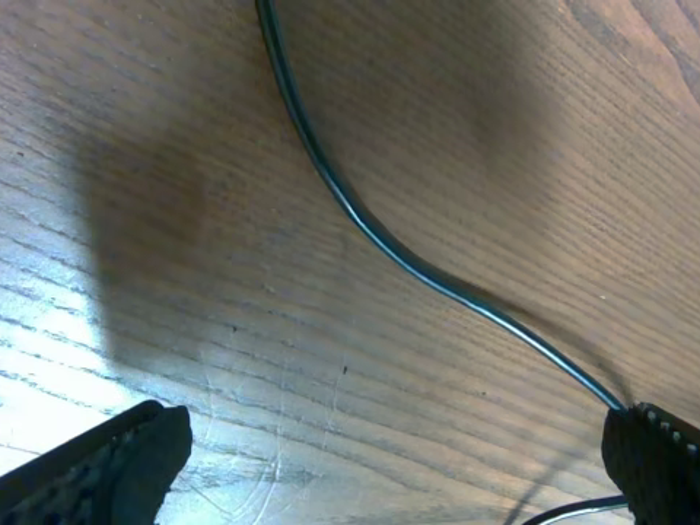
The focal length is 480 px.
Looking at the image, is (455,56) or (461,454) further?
(461,454)

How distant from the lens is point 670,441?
0.073 m

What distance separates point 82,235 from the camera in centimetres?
13.1

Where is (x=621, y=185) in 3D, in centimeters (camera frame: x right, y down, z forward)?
(10.7, -3.0, 17.7)

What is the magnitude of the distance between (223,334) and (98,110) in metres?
0.069

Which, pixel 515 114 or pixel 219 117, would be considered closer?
pixel 219 117

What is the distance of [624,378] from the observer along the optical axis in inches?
7.77

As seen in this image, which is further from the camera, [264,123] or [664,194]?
[664,194]

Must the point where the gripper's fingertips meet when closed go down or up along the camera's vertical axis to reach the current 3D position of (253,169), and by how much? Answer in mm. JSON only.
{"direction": "up", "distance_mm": 60}

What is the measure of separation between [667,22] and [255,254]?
175 mm

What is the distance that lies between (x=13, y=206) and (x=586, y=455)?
226 mm

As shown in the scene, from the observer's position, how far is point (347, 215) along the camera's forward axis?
0.488 ft

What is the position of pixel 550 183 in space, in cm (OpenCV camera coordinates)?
(7.4, -2.9, 16.7)

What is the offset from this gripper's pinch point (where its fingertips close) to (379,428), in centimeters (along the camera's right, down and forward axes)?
(0.2, 2.5, 7.3)

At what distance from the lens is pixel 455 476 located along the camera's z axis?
0.181 m

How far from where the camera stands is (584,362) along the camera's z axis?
0.619 ft

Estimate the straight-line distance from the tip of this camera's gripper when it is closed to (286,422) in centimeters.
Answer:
7.1

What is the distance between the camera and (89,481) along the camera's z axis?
74mm

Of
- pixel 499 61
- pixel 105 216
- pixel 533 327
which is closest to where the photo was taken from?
pixel 105 216

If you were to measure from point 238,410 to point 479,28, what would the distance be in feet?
0.472

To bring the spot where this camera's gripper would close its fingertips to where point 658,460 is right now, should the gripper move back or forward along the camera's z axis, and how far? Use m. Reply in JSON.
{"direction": "back", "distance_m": 0.018}

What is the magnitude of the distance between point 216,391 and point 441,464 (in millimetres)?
89

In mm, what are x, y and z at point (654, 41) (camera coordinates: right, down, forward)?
(116, -84, 168)

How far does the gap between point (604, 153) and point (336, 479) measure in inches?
6.12

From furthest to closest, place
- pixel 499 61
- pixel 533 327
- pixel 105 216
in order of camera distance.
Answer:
pixel 533 327
pixel 499 61
pixel 105 216

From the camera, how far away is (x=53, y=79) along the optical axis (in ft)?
0.403

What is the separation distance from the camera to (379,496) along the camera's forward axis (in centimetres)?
17.3
